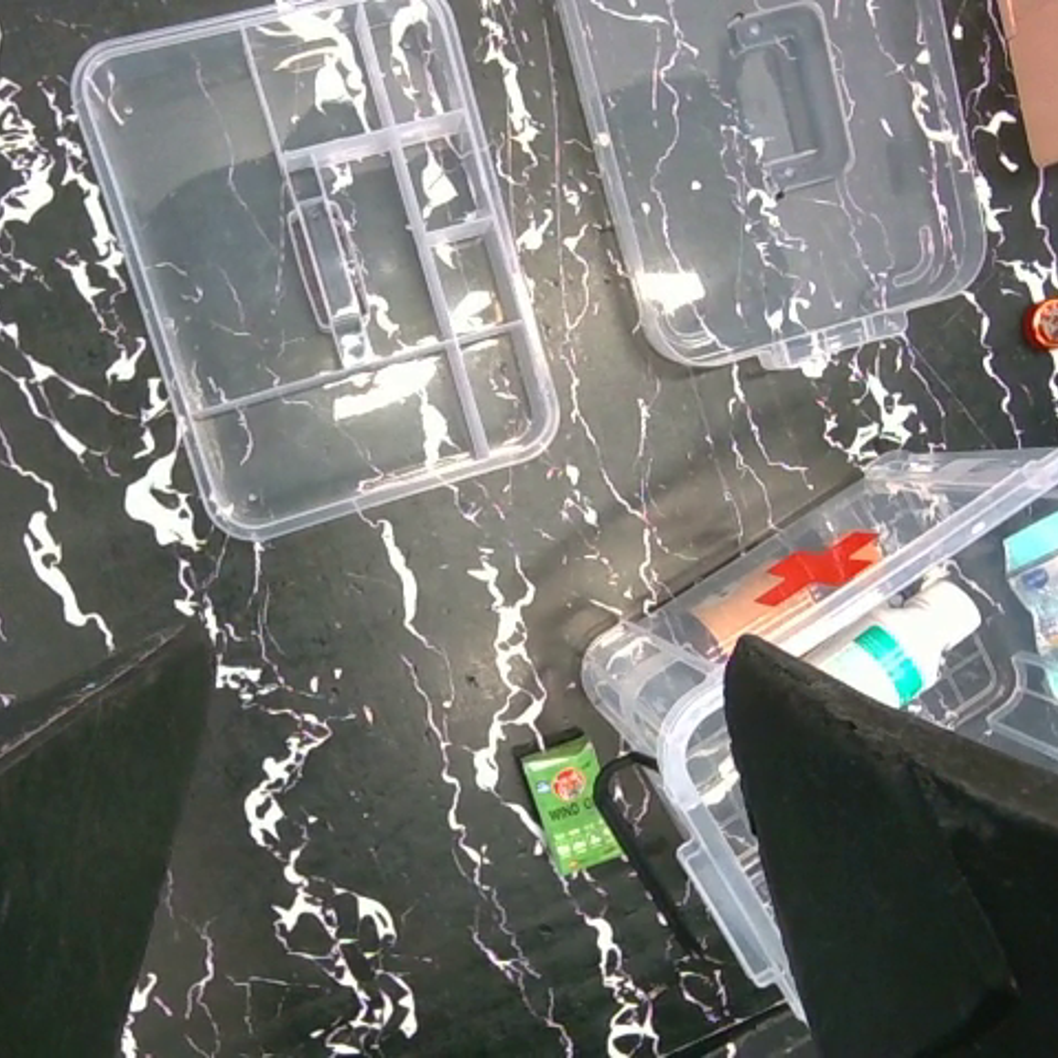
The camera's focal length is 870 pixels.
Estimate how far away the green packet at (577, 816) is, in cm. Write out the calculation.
Actual size ~ 6.1 cm
Edges: (553, 746), (594, 867)
Size in the image = sqrt((594 - 553)**2 + (867 - 746)**2) = 128 px
Depth = focal length * actual size / size in the image = 870 * 6.1 / 128 = 41.5 cm
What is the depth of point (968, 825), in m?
0.07
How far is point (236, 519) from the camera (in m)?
0.39
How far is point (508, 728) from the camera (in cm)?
41.6
